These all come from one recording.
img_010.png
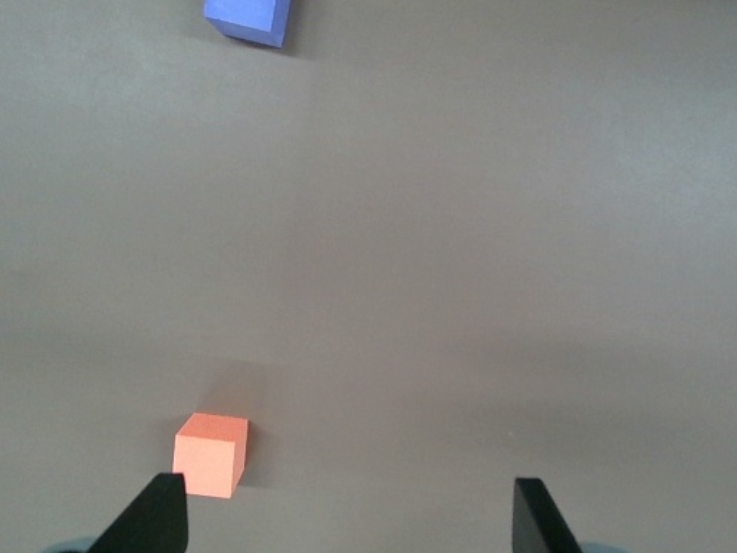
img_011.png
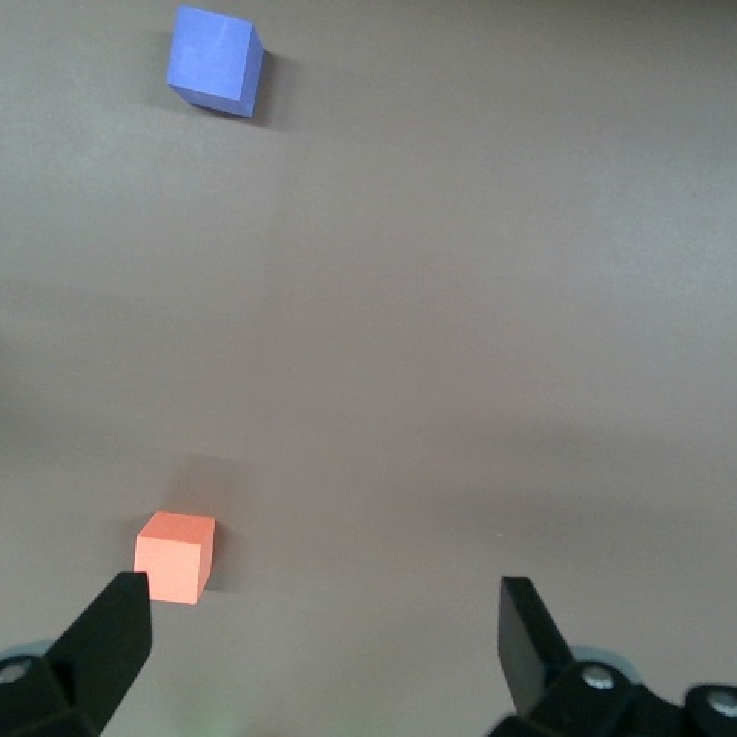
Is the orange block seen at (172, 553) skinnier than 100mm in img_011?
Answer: Yes.
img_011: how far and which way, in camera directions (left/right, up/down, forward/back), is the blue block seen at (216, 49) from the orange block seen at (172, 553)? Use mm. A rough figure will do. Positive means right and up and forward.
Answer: [61, 427, -77]
